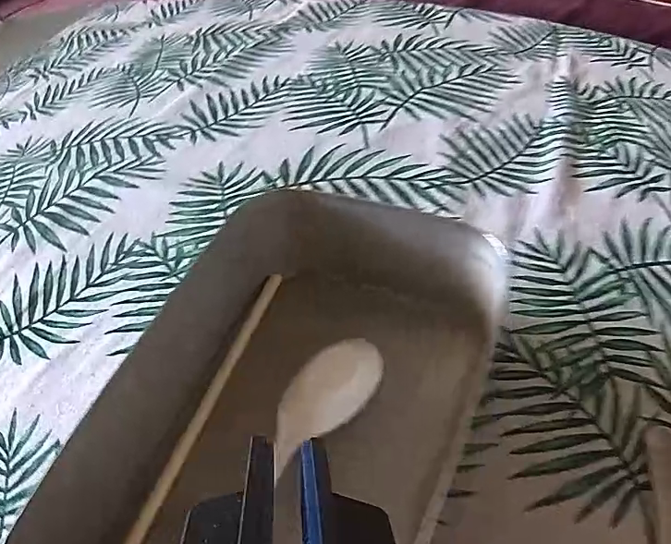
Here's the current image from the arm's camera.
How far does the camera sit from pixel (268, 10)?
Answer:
Around 584 mm
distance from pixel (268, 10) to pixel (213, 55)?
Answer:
Around 121 mm
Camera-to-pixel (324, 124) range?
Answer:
Around 398 mm
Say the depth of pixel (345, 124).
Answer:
Around 397 mm
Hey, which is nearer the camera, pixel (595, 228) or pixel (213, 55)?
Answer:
Pixel (595, 228)
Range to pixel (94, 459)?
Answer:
Around 183 mm
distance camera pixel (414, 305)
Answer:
Around 267 mm
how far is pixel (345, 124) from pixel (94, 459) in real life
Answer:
Around 290 mm
